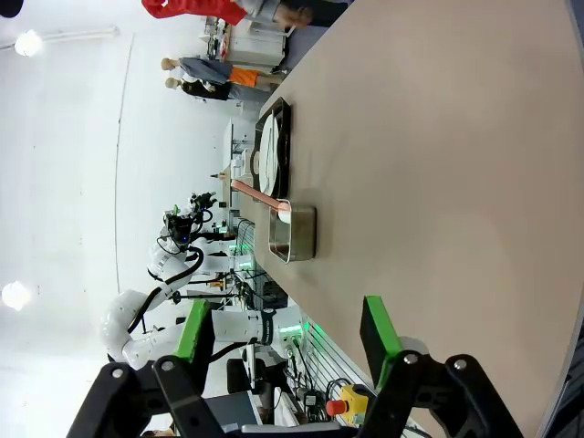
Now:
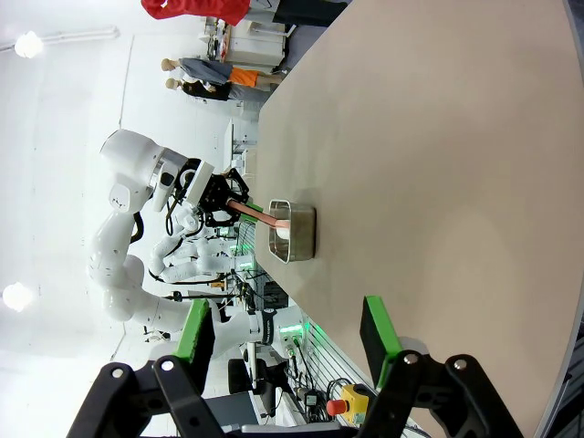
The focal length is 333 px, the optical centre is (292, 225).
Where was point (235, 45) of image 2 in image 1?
[236, 44]
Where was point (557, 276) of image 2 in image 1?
[558, 278]
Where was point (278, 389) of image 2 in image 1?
[277, 389]
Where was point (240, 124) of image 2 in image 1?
[240, 124]
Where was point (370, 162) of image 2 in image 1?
[371, 163]
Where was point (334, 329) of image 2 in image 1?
[334, 330]
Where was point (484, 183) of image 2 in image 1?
[485, 185]
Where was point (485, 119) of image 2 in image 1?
[488, 120]
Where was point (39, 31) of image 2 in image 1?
[39, 29]
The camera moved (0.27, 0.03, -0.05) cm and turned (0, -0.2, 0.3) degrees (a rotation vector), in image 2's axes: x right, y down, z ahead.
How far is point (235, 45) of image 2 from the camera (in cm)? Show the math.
Match in image 1: (236, 44)
Lens distortion: too large to triangulate
Depth by eye ≈ 339.2 cm
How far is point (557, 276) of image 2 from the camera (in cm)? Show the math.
Match in image 1: (558, 278)
Lens distortion: too large to triangulate
Depth by eye ≈ 18.2 cm
